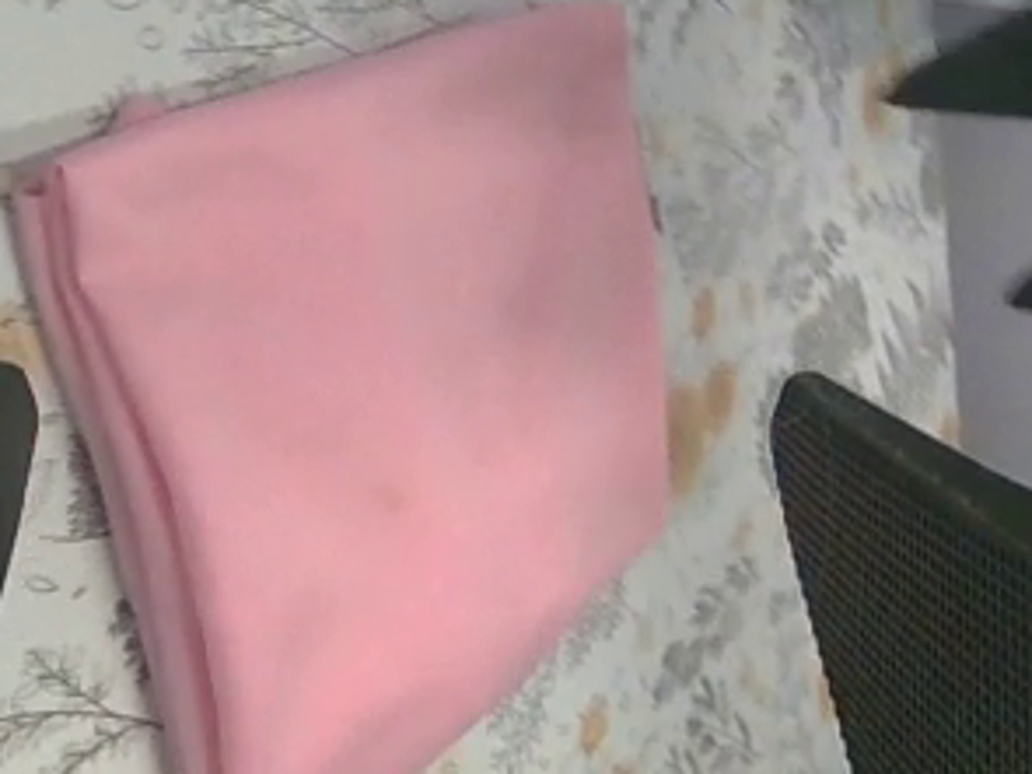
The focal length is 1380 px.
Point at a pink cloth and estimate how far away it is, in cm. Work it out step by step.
Location: (348, 299)
Edge pixels: (305, 74), (477, 716)
Apparent size = sqrt((477 - 305)^2 + (716 - 74)^2) = 665 px
True size: about 19.0 cm
Depth = focal length * true size / apparent size = 1380 * 19.0 / 665 = 39.4 cm
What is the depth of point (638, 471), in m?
0.487
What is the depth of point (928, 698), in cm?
10.5
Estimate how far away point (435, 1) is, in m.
0.428
